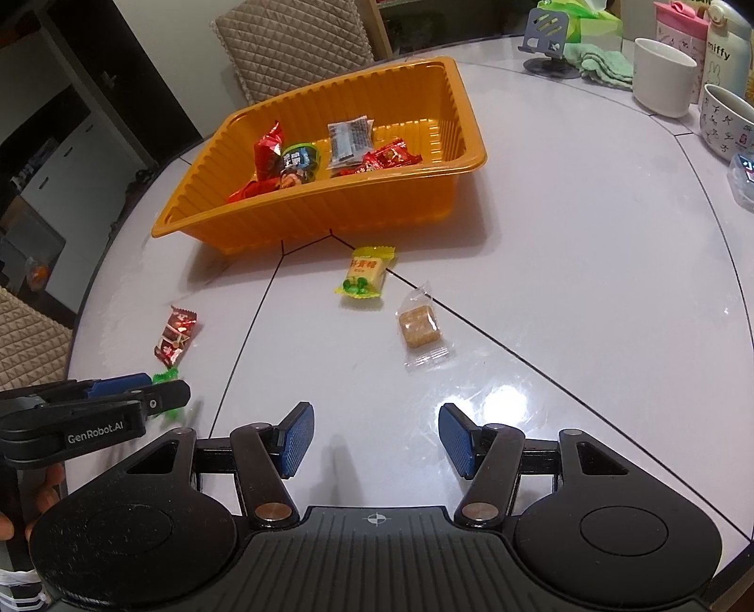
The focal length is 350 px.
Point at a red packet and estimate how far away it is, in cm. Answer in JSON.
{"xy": [179, 328], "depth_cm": 26.6}
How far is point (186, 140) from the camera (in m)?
2.410
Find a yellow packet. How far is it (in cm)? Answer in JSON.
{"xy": [365, 279], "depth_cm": 23.6}
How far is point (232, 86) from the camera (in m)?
1.063
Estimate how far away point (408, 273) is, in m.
0.247
